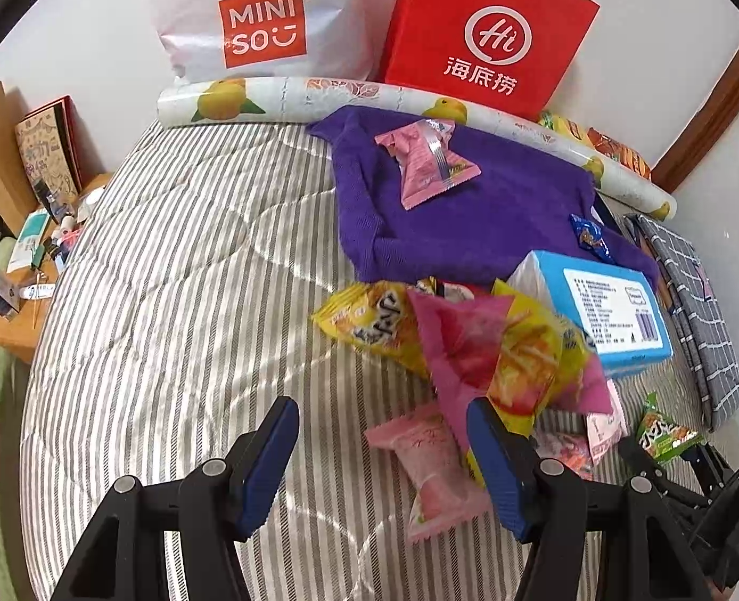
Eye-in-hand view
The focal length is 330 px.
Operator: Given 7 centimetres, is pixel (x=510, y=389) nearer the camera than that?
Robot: no
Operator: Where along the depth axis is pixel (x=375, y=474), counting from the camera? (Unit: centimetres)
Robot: 16.5
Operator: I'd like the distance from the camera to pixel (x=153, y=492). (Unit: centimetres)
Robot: 6.2
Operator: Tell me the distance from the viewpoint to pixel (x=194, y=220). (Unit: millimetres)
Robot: 237
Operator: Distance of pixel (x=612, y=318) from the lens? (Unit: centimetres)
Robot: 18.8
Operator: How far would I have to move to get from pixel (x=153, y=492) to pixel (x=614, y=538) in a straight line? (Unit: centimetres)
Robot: 12.0
